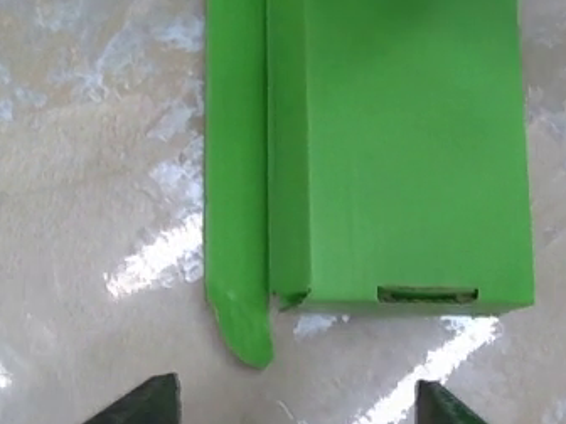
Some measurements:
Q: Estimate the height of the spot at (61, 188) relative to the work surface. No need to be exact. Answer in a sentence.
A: Its height is 0 in.
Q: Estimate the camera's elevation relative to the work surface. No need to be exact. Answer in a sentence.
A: It's 9 in up.
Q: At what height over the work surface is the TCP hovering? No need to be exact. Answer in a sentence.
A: The tips are 3 in up.
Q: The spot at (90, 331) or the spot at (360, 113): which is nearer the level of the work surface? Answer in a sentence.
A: The spot at (90, 331) is lower.
